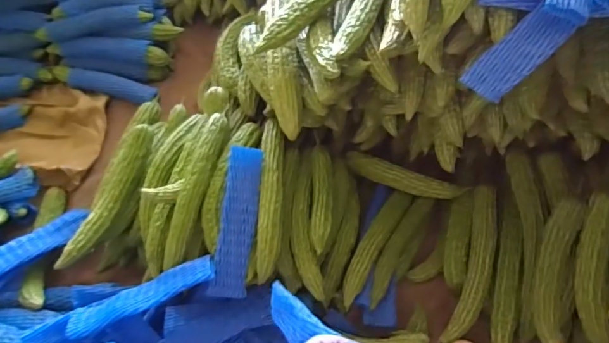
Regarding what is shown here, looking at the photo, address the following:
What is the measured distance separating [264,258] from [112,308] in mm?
250

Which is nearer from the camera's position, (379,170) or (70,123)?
(379,170)

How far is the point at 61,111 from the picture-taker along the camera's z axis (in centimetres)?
102.2

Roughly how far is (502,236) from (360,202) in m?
0.259

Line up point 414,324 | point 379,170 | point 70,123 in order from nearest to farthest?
1. point 414,324
2. point 379,170
3. point 70,123

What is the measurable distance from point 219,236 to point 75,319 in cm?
25.1

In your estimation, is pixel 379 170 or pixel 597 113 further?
pixel 379 170

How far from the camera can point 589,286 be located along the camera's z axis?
641 mm

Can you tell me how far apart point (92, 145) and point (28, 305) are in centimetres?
39.8

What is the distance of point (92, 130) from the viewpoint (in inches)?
39.11

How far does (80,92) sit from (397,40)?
803 millimetres

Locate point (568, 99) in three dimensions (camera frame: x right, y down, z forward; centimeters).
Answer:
(41.0, -11.3, 66.5)

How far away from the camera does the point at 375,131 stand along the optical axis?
2.712 ft

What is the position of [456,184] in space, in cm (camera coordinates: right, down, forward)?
(28.7, 2.5, 81.0)

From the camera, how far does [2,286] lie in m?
0.738

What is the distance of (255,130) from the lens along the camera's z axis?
76.5cm

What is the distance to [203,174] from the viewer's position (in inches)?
27.67

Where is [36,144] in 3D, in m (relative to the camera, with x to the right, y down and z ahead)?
(-0.634, -0.064, 1.011)

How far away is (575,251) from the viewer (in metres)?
0.657

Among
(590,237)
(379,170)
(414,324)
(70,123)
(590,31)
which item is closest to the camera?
(590,31)

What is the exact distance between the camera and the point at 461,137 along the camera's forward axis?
2.334ft

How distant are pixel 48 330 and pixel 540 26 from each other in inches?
31.96

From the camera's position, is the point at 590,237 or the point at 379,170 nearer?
the point at 590,237
